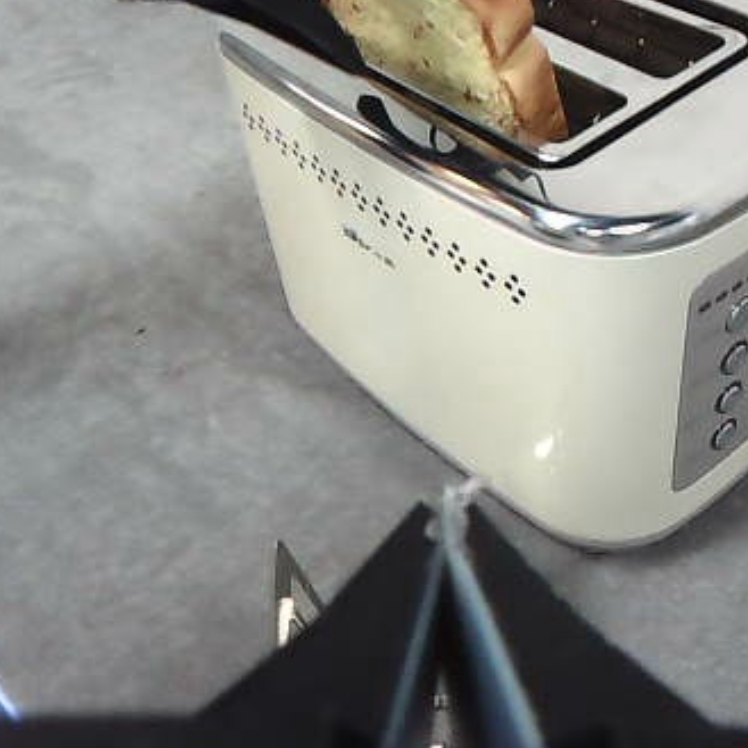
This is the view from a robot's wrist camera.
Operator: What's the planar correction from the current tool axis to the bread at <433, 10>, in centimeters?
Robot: Left 0.8 cm / up 4.8 cm
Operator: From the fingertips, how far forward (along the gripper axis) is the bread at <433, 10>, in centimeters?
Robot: 22.8 cm
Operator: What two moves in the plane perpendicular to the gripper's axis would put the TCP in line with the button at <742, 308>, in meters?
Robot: Right 0.096 m / down 0.047 m
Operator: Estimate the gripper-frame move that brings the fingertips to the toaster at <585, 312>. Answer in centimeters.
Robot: Right 4.0 cm / down 4.0 cm / forward 18.5 cm
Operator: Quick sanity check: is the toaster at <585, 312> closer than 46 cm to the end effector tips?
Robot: Yes
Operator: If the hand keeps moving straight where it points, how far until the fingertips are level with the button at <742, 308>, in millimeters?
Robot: 208 mm
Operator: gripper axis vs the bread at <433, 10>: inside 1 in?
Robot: No
